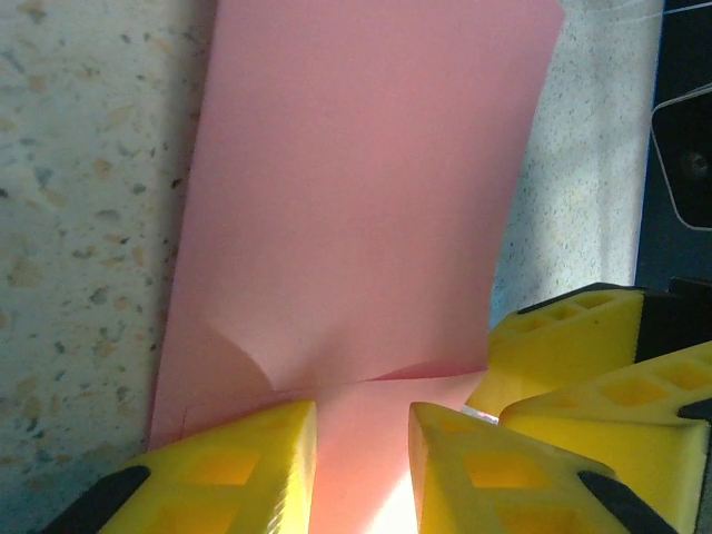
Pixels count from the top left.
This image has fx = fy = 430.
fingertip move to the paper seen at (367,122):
Right: 0cm, up: 6cm, forward: 4cm.
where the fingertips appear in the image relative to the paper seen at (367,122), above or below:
Below.
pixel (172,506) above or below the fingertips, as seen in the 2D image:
Below.
